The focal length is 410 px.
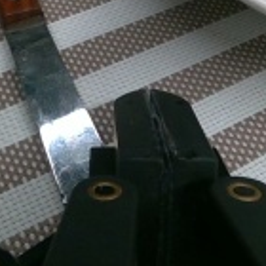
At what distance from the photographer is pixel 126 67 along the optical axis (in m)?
0.125

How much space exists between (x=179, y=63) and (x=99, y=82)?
0.085 feet

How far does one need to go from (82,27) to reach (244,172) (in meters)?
0.065

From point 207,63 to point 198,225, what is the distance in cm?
6.5

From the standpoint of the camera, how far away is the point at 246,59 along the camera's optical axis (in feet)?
0.430

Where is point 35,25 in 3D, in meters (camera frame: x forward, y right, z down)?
(0.123, -0.030, -0.033)

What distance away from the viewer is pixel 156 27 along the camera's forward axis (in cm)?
13.2

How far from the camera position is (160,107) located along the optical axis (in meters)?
0.089

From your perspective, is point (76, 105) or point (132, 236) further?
point (76, 105)

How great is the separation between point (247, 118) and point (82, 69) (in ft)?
0.167

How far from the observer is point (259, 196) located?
7.1 cm

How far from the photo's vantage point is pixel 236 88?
0.413 ft

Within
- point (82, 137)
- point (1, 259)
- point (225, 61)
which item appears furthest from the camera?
point (225, 61)

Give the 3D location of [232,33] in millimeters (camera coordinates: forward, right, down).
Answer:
(135, 33, -33)

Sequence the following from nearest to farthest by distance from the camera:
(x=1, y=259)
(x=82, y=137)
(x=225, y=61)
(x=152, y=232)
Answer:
(x=1, y=259), (x=152, y=232), (x=82, y=137), (x=225, y=61)

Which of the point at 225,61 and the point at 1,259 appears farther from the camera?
the point at 225,61

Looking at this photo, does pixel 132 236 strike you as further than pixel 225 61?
No

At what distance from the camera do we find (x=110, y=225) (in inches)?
2.45

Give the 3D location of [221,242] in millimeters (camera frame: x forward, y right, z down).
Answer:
(69, 14, 17)

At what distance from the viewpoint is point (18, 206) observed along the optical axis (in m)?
0.104

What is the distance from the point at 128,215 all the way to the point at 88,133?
0.046 meters

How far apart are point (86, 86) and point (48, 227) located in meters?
0.041

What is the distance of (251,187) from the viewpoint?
0.241 feet
